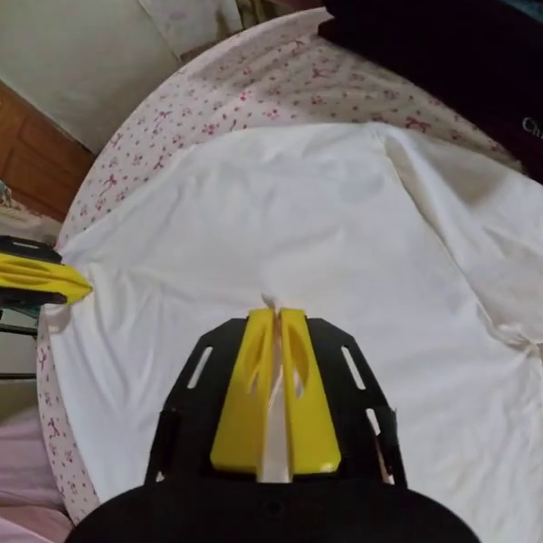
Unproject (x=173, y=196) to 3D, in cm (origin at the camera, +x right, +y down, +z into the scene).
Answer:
(-10.8, -8.5, 26.7)

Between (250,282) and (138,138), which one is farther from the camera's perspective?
(138,138)

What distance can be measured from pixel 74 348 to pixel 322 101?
1.361ft

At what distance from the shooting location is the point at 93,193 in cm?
31.5

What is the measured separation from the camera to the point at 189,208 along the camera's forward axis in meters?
0.26

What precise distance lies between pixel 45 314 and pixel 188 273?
251 millimetres

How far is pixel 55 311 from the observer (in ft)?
0.87

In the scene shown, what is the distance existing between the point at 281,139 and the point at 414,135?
14.3 centimetres

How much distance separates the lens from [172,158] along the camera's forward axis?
0.29m

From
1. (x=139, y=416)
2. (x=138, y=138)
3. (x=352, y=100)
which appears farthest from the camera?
(x=138, y=138)

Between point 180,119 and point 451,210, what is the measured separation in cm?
34.6

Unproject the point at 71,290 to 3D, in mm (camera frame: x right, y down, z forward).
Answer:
(-225, 14, 235)

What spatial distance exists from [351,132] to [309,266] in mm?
158

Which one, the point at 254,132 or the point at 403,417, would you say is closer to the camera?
the point at 403,417

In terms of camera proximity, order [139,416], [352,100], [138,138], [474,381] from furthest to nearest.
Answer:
[138,138], [352,100], [139,416], [474,381]

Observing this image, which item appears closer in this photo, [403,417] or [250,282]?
[403,417]

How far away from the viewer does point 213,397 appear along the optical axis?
0.232ft

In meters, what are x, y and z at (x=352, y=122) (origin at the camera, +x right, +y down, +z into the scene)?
(0.088, -0.166, 0.250)

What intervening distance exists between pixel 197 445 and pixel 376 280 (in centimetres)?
18.0

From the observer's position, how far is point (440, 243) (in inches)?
7.61

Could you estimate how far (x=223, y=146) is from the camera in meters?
0.28

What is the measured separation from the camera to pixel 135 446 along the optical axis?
190 mm

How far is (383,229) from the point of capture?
208mm
